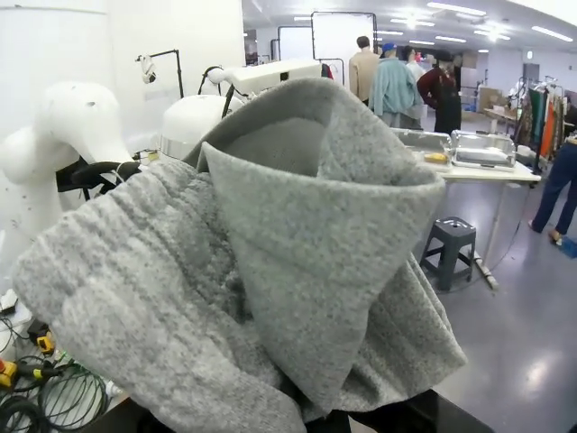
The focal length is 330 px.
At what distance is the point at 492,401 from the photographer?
125.1 cm

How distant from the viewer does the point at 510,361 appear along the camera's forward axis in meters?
1.436

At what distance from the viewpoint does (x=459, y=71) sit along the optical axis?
204.68 inches

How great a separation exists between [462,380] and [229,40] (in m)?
3.956

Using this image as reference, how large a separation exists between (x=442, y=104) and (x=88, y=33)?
4212 mm

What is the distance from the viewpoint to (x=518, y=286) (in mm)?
1963

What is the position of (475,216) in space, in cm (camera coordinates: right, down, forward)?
(188.2, -8.4, 292.8)

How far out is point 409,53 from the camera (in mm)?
3598

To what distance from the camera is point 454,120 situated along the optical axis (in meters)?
3.329

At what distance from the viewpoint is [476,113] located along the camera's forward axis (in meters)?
5.419

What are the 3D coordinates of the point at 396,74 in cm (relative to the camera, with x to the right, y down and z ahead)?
(121.0, -170.0, 328.1)

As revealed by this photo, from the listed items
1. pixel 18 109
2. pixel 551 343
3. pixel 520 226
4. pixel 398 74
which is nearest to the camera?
pixel 551 343

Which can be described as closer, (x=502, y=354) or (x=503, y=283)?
(x=502, y=354)

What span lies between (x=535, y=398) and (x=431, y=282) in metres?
1.112

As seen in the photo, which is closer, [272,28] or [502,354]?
[502,354]

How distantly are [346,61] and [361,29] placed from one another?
542 millimetres

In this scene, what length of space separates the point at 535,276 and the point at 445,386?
1.350 metres

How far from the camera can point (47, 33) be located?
7.166 ft

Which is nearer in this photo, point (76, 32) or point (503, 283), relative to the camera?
point (503, 283)

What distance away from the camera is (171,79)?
7.376 feet

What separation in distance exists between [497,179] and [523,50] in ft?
19.476

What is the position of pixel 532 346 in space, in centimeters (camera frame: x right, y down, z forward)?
(146.8, 73.2, 147.9)

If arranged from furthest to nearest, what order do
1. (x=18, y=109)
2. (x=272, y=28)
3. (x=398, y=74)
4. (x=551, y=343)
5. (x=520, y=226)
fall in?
(x=272, y=28)
(x=398, y=74)
(x=520, y=226)
(x=18, y=109)
(x=551, y=343)
